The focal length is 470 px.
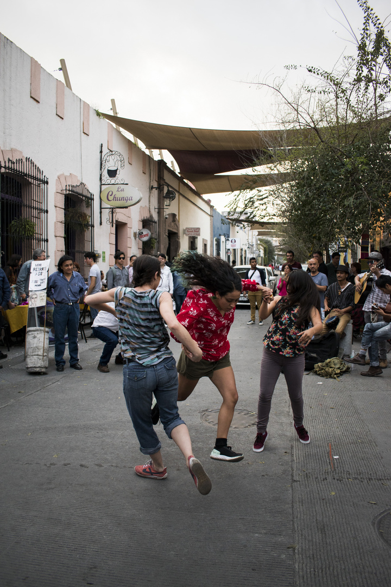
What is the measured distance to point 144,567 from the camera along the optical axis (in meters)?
2.55

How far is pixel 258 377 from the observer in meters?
7.07

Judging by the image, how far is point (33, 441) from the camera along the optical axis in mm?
4418

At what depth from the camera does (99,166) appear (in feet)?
46.3

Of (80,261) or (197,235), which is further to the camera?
(197,235)

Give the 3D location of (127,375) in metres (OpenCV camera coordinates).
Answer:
(-0.47, 0.56, 3.27)

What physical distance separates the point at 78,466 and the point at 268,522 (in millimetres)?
1635

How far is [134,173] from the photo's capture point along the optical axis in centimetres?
1769

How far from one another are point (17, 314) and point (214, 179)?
15316 mm

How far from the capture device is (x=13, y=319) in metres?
8.73

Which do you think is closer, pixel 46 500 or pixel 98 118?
pixel 46 500

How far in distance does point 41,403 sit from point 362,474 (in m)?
3.70

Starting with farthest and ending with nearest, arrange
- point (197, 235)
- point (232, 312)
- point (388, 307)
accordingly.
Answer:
point (197, 235) → point (388, 307) → point (232, 312)

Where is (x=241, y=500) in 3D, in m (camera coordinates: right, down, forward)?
(0.32, 1.44, 3.31)

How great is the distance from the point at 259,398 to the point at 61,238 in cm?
871

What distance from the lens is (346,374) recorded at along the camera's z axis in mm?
7223

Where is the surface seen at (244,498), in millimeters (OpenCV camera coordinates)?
(346, 1442, 3334)

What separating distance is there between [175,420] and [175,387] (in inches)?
9.4

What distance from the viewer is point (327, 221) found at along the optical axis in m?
9.34

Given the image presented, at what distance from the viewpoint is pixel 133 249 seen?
17.3 m

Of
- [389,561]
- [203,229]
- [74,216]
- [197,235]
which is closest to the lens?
[389,561]

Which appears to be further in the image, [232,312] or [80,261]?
[80,261]

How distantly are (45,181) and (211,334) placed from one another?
27.7ft
